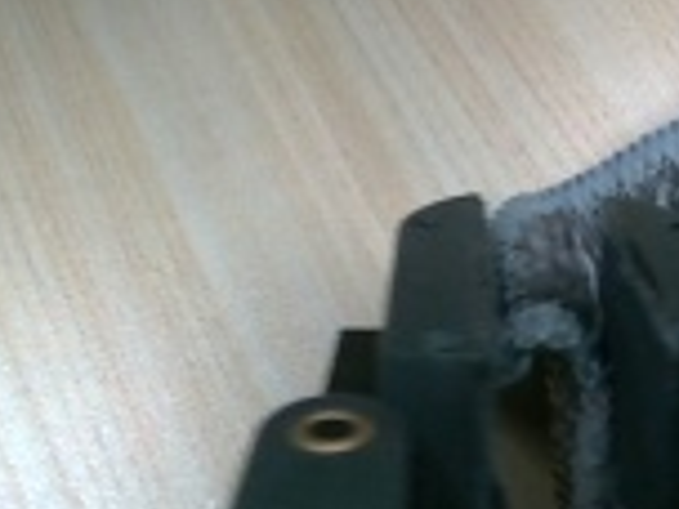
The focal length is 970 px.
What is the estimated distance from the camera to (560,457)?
9.3 cm

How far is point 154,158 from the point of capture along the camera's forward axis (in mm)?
128

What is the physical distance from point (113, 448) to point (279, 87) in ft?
0.166

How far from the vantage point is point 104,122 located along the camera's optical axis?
0.129 meters

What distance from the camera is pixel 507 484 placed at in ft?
0.308

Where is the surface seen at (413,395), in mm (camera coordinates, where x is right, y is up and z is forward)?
(6, -10, 72)

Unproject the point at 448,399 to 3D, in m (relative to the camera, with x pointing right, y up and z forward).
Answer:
(0.008, -0.011, 0.071)

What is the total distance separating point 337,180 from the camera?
0.415ft

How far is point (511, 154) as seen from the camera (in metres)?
0.128

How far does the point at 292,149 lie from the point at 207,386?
3.2 centimetres

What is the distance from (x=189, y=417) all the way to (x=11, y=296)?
26 mm

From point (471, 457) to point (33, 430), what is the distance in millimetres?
62

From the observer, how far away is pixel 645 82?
13.2 cm

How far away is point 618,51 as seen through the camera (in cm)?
13.4

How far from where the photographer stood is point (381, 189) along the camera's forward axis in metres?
0.126

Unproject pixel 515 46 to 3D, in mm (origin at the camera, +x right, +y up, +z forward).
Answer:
(25, 29, 134)
